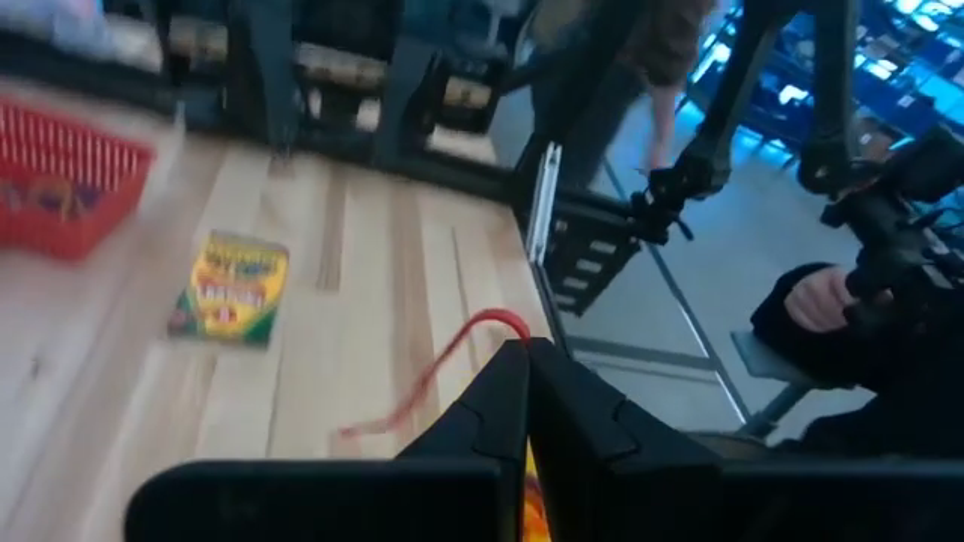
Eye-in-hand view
In reality, the crayon box is 7.2 cm wide.
Looking through the camera, the crayon box is about 40.5 cm away.
